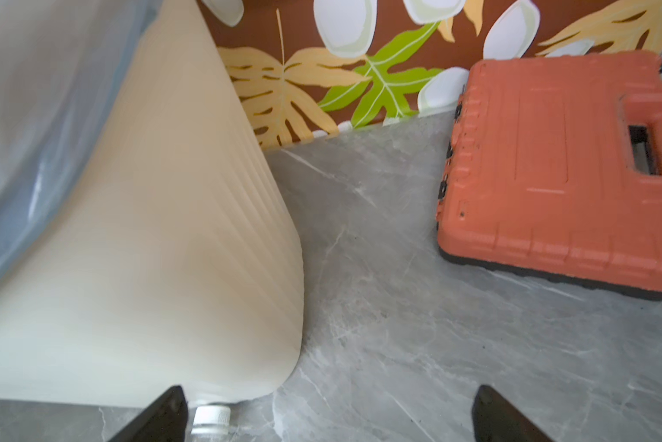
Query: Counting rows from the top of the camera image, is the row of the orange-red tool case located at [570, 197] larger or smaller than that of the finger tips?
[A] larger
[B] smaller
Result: B
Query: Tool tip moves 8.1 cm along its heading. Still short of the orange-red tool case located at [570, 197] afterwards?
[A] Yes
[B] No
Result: A
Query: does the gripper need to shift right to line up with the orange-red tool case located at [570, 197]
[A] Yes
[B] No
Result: A
